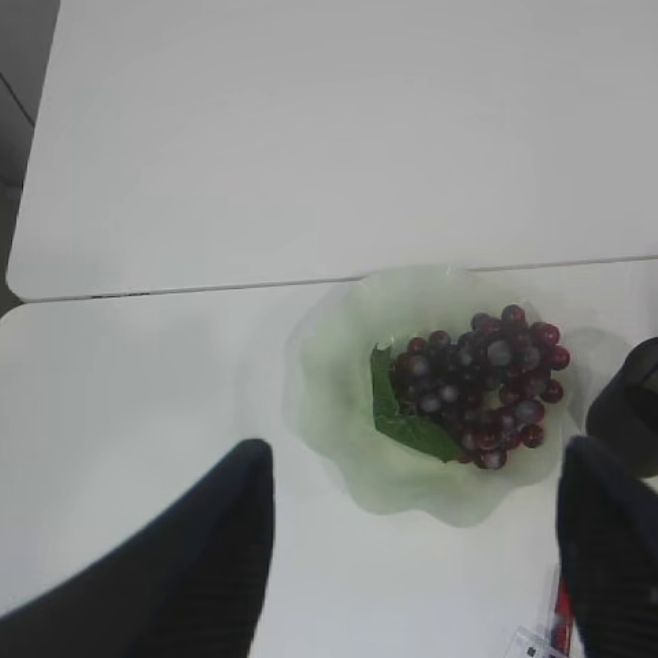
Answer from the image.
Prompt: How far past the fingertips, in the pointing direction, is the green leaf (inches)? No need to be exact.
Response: About 14 inches.

